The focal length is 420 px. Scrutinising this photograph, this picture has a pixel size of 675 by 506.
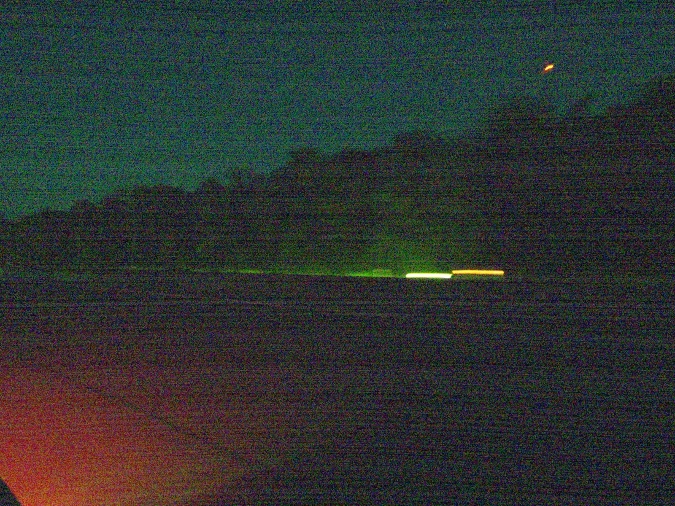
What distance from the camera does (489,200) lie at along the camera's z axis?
106ft

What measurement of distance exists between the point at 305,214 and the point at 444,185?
55.2ft

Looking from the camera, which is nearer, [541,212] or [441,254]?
[541,212]

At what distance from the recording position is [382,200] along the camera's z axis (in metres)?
36.4

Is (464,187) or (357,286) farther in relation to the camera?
(464,187)

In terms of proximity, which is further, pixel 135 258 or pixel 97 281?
pixel 135 258

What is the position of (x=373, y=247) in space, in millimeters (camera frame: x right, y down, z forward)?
(3095, -445, 37105)

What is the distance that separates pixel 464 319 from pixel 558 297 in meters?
2.24

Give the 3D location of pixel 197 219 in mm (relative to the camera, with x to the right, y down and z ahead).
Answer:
(-18529, -4339, 54371)

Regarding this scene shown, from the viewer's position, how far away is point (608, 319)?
361 inches

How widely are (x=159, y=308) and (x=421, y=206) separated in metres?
26.4

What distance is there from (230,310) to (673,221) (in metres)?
29.3

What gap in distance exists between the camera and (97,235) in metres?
72.4

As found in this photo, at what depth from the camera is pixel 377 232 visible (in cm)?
3632

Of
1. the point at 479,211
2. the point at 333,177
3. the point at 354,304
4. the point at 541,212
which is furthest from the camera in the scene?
the point at 333,177

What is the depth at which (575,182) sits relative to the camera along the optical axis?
27.9m

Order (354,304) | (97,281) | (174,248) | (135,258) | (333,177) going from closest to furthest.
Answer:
(354,304)
(97,281)
(333,177)
(174,248)
(135,258)

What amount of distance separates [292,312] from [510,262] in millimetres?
24837

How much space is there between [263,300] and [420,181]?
84.4 feet

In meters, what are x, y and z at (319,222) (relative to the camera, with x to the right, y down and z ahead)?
(-1.85, -2.98, 41.37)

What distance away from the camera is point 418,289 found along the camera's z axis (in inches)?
465

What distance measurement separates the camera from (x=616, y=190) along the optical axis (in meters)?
28.0

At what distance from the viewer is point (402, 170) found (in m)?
37.2
